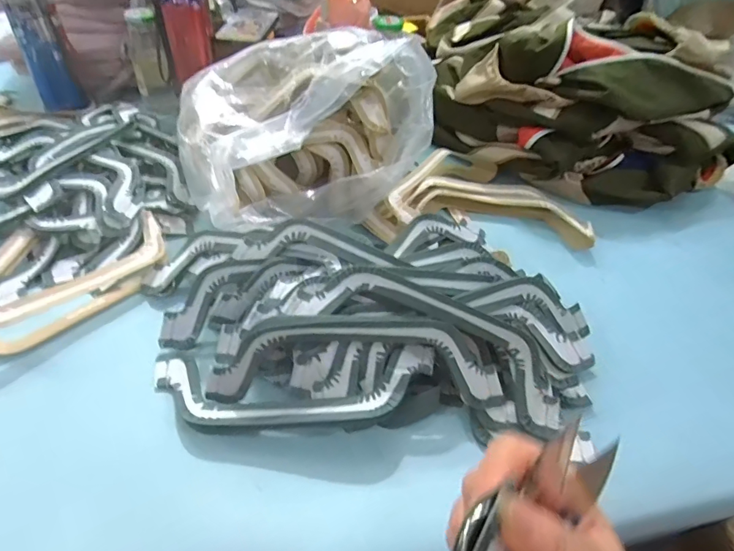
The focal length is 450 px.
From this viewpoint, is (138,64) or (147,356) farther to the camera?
(138,64)

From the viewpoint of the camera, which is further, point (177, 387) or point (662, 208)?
point (662, 208)

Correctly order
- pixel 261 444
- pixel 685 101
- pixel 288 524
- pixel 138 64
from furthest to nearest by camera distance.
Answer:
pixel 138 64
pixel 685 101
pixel 261 444
pixel 288 524

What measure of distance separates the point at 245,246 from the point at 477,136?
448 millimetres

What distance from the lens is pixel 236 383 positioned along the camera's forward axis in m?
0.40

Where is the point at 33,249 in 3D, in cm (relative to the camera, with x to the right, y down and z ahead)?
(-40.0, -3.1, 51.3)

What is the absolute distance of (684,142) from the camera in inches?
26.80

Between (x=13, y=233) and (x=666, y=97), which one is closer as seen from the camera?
(x=13, y=233)

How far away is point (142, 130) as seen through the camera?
0.69m

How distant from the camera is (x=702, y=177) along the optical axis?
734 mm

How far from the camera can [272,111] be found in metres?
0.54

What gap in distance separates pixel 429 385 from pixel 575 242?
313mm

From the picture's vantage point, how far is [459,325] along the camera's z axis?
42.0 cm

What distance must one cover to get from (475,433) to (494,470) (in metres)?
0.22

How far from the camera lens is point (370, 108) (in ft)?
1.83

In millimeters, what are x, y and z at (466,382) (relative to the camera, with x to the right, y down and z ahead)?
(91, 99, 415)

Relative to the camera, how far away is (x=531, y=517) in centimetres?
19.1

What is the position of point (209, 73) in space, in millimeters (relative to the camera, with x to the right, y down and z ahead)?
(-198, -252, 545)

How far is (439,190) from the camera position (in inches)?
25.40

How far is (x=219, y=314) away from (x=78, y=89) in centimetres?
59.5

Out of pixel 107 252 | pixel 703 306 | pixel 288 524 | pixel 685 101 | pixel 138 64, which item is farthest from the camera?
pixel 138 64

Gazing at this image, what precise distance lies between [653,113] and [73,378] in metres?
0.87

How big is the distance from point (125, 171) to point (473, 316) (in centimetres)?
46.2
